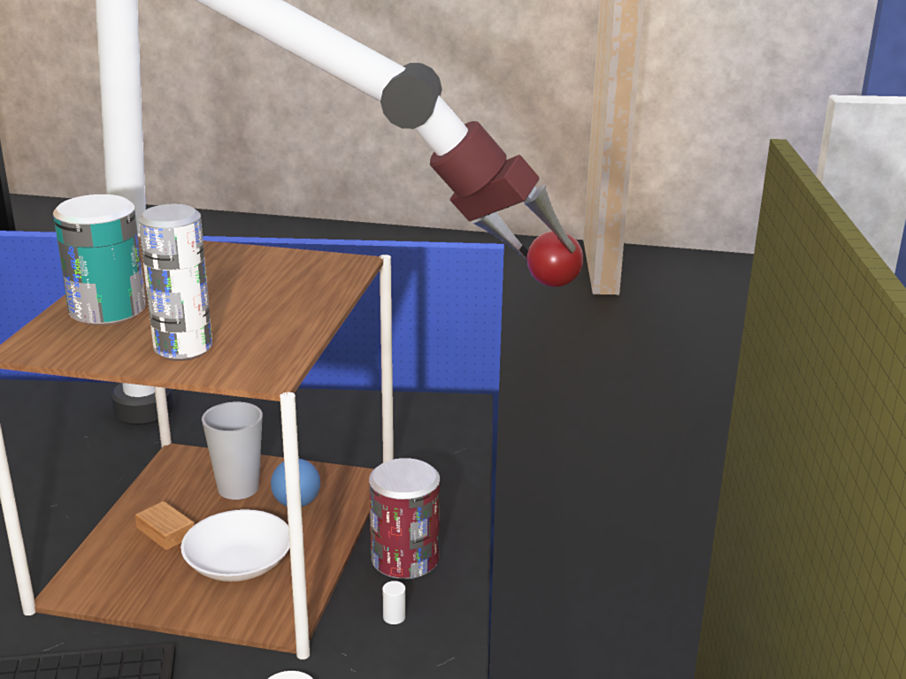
(1) Where along the depth axis is the ball located at (554, 260), counting from the camera? (in meters) Tell me briefly.
Solution: Close to 1.30 metres.
(2) Where along the depth axis is the cylinder located at (394, 602), counting from the camera? (in meters) Tell me briefly.
Solution: Close to 1.12 metres.
(3) Where along the depth axis is the spot at pixel (82, 482), counting from the camera? (in meters) Tell me briefly.
Solution: Close to 1.35 metres.
